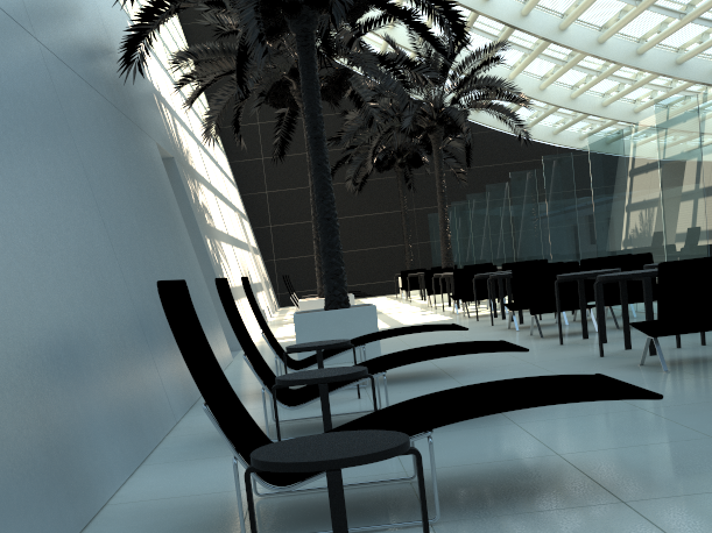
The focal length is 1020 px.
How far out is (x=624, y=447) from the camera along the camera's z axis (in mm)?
5435

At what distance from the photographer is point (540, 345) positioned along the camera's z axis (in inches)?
461

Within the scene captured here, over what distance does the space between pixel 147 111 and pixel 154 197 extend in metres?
3.14

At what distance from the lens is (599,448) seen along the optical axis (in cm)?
546

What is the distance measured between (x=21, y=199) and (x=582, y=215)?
43.1 ft

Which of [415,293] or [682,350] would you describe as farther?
[415,293]

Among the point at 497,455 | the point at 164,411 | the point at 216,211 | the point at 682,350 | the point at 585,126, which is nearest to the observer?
the point at 497,455

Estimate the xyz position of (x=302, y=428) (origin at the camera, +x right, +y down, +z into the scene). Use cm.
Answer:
(-39, 118, 729)

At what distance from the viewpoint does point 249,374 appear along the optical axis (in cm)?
1207

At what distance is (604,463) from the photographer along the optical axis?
5074 mm

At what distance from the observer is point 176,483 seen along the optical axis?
18.7ft

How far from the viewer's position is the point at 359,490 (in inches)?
198

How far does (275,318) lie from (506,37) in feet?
31.0

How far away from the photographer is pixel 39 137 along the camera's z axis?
275 inches

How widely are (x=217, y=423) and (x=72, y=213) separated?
11.4 ft

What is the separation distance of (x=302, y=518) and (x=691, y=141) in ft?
30.1

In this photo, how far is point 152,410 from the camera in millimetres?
7443

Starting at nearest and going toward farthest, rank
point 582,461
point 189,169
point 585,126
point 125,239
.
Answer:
1. point 582,461
2. point 125,239
3. point 189,169
4. point 585,126

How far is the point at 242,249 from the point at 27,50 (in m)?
19.1

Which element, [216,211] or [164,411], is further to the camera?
[216,211]

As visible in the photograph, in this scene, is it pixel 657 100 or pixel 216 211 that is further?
pixel 216 211

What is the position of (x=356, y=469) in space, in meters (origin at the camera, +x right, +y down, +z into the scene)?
(0.00, 1.13, 5.57)

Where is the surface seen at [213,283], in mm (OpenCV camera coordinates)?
(-2310, 280, 16461)
